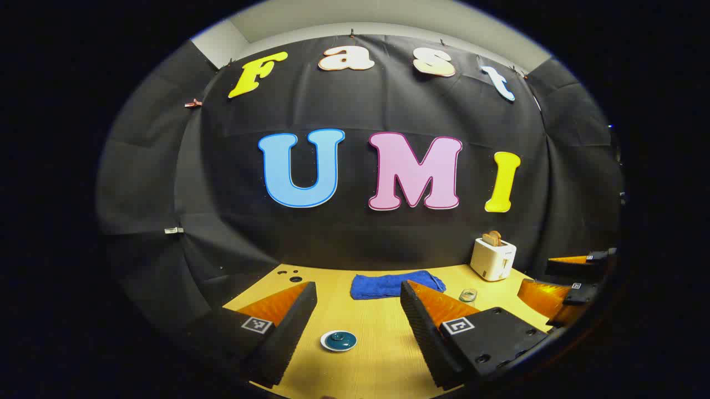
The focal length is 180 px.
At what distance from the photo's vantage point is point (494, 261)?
47.3 cm

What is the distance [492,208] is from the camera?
581 millimetres

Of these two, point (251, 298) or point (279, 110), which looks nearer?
point (251, 298)

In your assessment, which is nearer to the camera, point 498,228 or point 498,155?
point 498,155

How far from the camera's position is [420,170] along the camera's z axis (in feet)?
1.93

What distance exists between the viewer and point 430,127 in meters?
0.56

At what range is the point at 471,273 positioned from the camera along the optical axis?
1.921ft

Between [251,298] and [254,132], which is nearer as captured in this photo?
[251,298]

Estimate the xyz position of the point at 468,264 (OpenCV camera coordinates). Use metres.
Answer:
(0.545, 0.328, 0.678)

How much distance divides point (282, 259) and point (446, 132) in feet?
3.04

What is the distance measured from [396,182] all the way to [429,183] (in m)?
0.12

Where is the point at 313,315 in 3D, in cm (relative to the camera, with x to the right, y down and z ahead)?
(-12.4, 37.9, 42.5)

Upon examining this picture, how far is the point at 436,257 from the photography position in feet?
2.23

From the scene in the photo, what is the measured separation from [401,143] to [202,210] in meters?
0.92

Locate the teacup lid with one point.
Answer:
(339,341)

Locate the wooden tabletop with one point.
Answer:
(377, 360)

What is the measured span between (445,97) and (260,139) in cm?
76.2

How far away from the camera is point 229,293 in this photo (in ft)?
2.07

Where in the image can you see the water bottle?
[468,295]

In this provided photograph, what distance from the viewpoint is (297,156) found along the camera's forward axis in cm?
59.8
